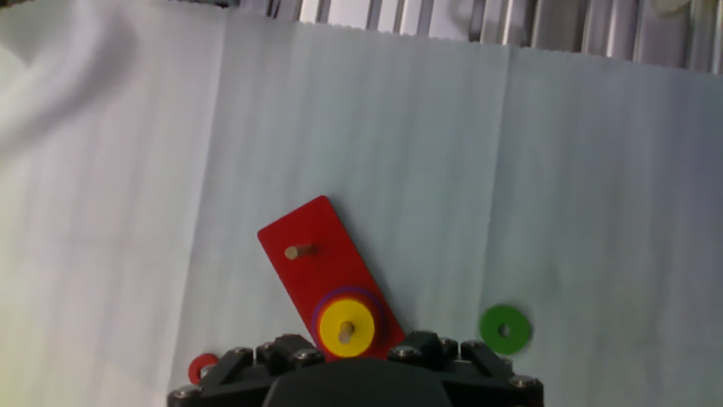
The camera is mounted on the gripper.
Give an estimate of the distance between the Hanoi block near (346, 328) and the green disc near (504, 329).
4.7 inches.
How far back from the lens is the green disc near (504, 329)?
14.5 inches.
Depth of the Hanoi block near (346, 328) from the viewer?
12.8 inches.
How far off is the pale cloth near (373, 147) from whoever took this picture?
15.2 inches.
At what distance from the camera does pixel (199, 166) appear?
15.4 inches.
